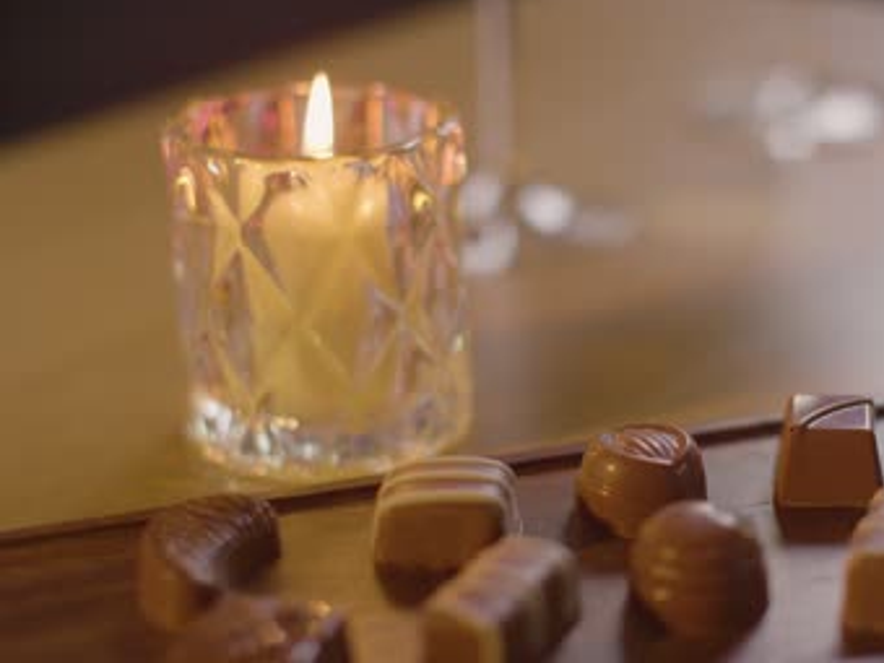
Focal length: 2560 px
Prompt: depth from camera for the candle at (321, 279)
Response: 60.8 cm.

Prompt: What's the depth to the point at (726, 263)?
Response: 78.0 cm.

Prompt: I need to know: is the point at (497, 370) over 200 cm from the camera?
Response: Nope.

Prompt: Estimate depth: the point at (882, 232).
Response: 80.3 cm.

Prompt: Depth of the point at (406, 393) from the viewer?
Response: 62.4 cm.

